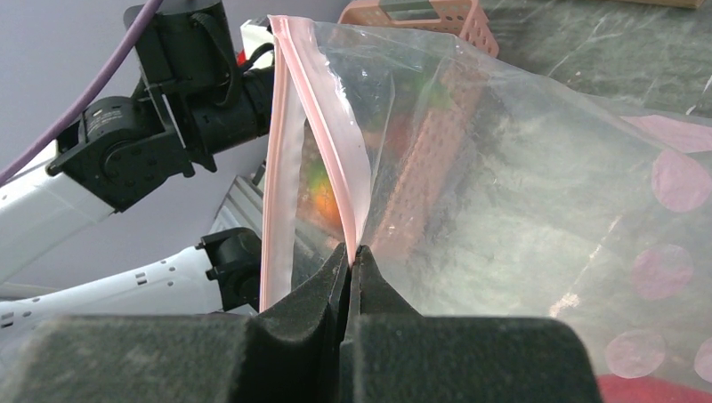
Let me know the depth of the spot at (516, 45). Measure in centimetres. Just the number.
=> 42.5
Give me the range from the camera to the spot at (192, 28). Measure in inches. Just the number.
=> 10.6
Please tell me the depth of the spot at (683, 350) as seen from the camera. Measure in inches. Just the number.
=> 10.6
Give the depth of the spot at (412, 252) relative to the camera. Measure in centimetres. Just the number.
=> 42.4
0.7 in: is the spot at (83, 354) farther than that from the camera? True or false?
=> true
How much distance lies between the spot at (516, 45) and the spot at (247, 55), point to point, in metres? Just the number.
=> 0.293
